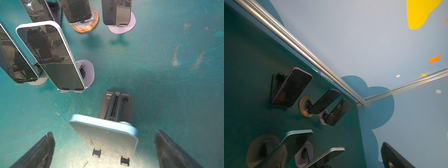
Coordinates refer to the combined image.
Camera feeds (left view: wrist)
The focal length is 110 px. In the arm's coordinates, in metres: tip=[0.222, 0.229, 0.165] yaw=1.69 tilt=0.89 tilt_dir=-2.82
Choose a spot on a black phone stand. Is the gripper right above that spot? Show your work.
Black phone stand: at (115, 103)
Where the gripper would land: (104, 135)
Offset right in the image ≈ 0.002 m
Offset up in the image ≈ 0.043 m
Image right, in the arm's axes = (cos(yaw), sin(yaw)) = (cos(1.69), sin(1.69)) = (-0.119, 0.993)
Image up, in the arm's axes = (-sin(yaw), cos(yaw)) = (-0.993, -0.119)
Move = offset right · image right + offset up · image up = 0.002 · (-0.119, 0.993) + 0.043 · (-0.993, -0.119) = (-0.043, -0.003) m
Goal = tip + move = (0.222, 0.229) + (-0.043, -0.003) = (0.179, 0.226) m
Distance to move = √((-0.043)² + (-0.003)²) = 0.043 m
Lined up (within 0.02 m)? 0.043 ≥ 0.02, so no
